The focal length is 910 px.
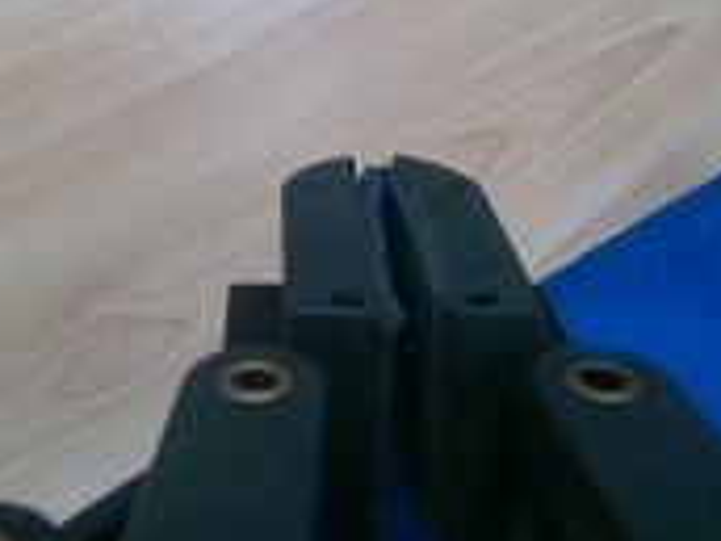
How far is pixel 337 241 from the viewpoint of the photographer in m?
0.095

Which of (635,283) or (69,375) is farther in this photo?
(635,283)

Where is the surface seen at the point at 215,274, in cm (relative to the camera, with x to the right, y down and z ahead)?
(-3.4, 0.1, 21.3)

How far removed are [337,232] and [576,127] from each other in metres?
0.166

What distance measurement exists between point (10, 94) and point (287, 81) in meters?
0.074

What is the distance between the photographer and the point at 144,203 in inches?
8.68

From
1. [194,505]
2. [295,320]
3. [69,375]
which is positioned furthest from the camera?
[69,375]

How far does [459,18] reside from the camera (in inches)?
10.39

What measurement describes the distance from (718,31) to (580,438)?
0.785ft

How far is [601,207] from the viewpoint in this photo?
23.5 centimetres

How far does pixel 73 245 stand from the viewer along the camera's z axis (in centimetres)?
21.2

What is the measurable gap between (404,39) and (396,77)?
0.015 metres

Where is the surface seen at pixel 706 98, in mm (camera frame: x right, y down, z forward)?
(96, -49, 259)

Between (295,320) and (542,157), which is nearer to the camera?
(295,320)

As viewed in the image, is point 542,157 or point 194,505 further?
point 542,157

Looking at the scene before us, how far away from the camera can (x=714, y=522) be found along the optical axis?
60mm

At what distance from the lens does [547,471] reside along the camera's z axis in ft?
0.234

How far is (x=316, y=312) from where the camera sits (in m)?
0.082

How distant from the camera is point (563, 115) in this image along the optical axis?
250mm

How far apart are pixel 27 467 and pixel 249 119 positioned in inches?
4.06

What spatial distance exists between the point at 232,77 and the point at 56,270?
7.3 centimetres

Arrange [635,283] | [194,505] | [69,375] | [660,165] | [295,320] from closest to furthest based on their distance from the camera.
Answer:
[194,505]
[295,320]
[69,375]
[635,283]
[660,165]

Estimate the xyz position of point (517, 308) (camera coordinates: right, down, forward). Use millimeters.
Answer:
(14, 3, 82)
